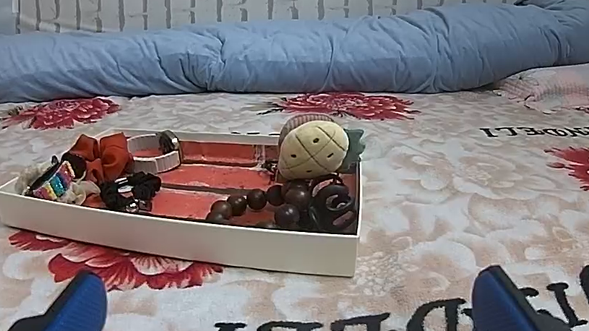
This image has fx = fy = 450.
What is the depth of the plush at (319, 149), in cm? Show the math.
True span ≈ 5.0 cm
Edges: (319, 115), (319, 176)
Span in pixels = 176 - 115 = 61 px
Depth = focal length * true span / span in pixels = 450 * 5.0 / 61 = 36.9 cm
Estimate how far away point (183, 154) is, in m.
0.562
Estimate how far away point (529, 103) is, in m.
0.846
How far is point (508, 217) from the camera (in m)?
0.374
